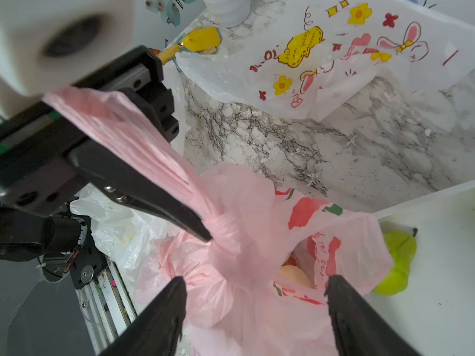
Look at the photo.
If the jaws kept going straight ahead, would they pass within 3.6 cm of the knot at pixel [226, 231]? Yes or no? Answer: Yes
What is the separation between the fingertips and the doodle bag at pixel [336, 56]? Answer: Around 33.6 cm
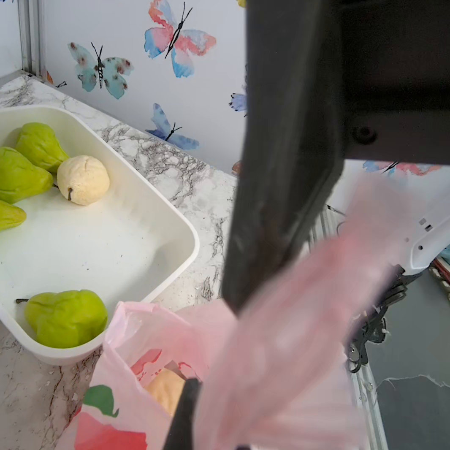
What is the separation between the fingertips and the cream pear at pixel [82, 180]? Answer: Around 37.3 cm
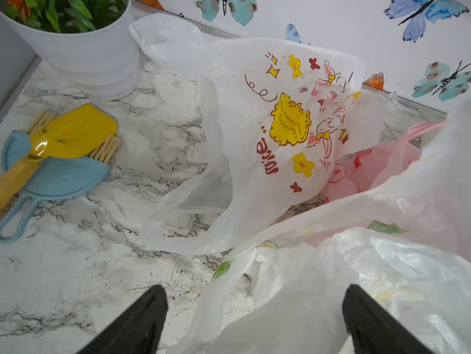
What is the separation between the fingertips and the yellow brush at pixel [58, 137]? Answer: Around 32.2 cm
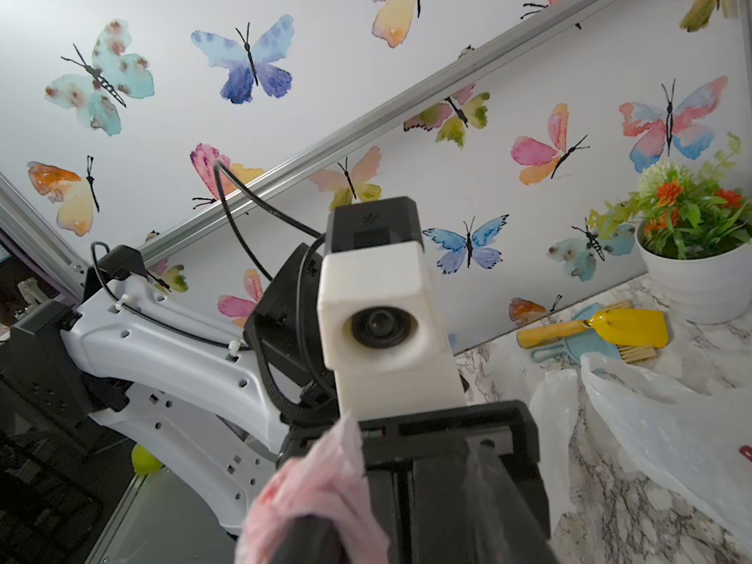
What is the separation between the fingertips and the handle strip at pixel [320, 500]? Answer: Around 2.5 cm
